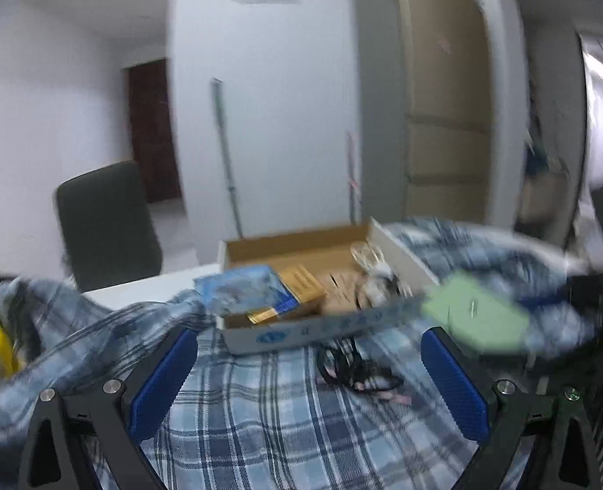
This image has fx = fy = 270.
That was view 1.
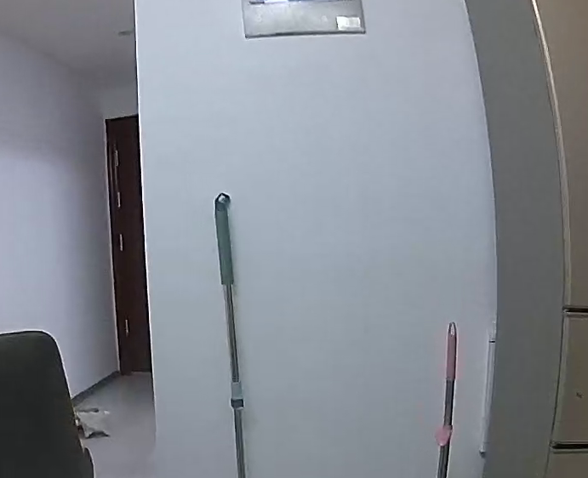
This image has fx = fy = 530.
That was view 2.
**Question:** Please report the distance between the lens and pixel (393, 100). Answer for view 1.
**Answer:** about 97.2cm

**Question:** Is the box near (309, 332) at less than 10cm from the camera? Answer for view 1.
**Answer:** no

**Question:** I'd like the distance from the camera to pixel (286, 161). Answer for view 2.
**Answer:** about 138.6cm

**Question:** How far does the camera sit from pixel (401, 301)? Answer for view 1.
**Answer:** about 26.6cm

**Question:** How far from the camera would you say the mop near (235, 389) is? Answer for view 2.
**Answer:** about 135.9cm

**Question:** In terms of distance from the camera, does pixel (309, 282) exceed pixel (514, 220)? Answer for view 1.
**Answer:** no

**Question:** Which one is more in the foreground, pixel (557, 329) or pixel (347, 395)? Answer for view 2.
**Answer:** pixel (557, 329)

